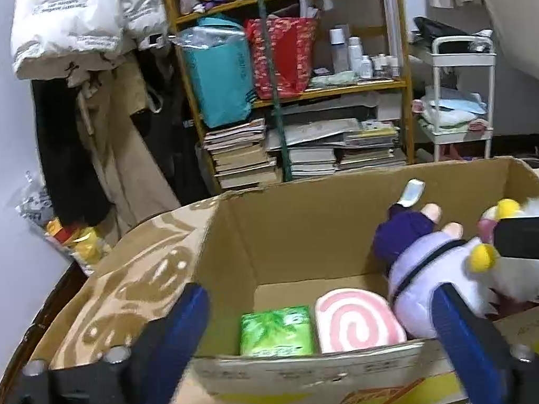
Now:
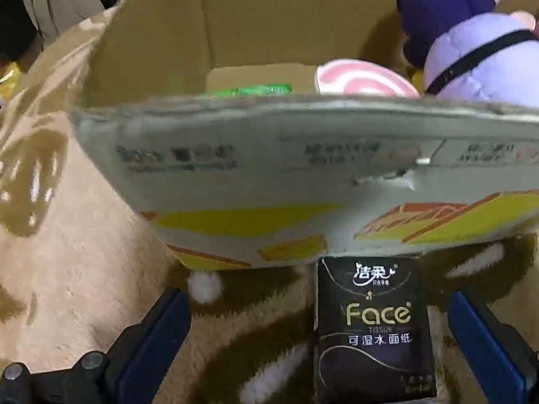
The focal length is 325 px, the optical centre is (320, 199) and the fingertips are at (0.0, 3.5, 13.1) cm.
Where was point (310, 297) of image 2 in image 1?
out of view
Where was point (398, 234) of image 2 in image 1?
out of view
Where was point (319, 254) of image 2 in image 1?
out of view
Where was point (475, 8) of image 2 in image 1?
[418, 232]
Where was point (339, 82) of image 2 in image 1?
[330, 311]
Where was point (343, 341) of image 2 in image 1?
out of view
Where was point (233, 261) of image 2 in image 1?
out of view
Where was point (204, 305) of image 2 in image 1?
out of view
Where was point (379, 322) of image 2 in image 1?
out of view
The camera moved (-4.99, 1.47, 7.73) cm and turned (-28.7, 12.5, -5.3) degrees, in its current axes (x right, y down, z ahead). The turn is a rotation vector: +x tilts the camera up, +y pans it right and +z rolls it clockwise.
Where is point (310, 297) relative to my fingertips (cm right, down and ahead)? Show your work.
Match in image 1: out of view, so can't triangulate
Depth by eye ≈ 14.8 cm
Right of the camera = (x − centre x) × depth / focal length = (310 − 320) × 14.8 / 325 = -0.5 cm
Down from the camera = (y − centre y) × depth / focal length = (297 − 199) × 14.8 / 325 = 4.5 cm
Offset = (right, down, depth) − fingertips = (-0.5, 4.5, 14.8) − (0.0, 3.5, 13.1) = (-0.5, 1.0, 1.7) cm
Would closing now pinch that exact spot? maybe
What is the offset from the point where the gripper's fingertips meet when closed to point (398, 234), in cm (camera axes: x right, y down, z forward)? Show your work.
Match in image 1: out of view, so can't triangulate
Depth by eye ≈ 12.6 cm
Right of the camera = (x − centre x) × depth / focal length = (398 − 320) × 12.6 / 325 = 3.0 cm
Down from the camera = (y − centre y) × depth / focal length = (234 − 199) × 12.6 / 325 = 1.4 cm
Offset = (right, down, depth) − fingertips = (3.0, 1.4, 12.6) − (0.0, 3.5, 13.1) = (3.0, -2.1, -0.5) cm
Would closing now pinch that exact spot? no
